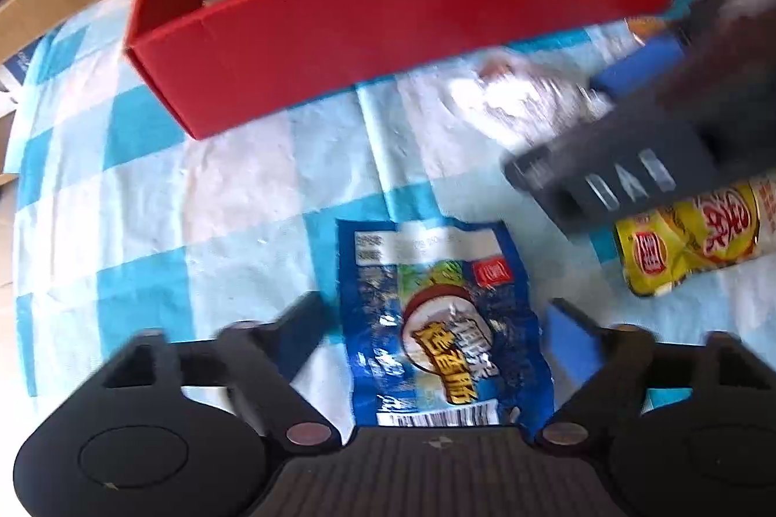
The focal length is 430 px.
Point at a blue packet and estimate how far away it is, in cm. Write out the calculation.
Pixel: (442, 334)
Endpoints: (344, 329), (538, 325)
Apparent span = sqrt((538 - 344)**2 + (329 - 325)**2) = 194 px
True span ~ 6.6 cm
Depth = focal length * true span / apparent span = 430 * 6.6 / 194 = 14.6 cm
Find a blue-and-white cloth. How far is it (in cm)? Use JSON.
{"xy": [142, 226], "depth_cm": 16.5}
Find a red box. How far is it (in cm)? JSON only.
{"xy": [287, 42], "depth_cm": 15.6}
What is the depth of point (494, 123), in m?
0.185
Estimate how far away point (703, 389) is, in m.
0.063
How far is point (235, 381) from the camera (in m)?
0.070
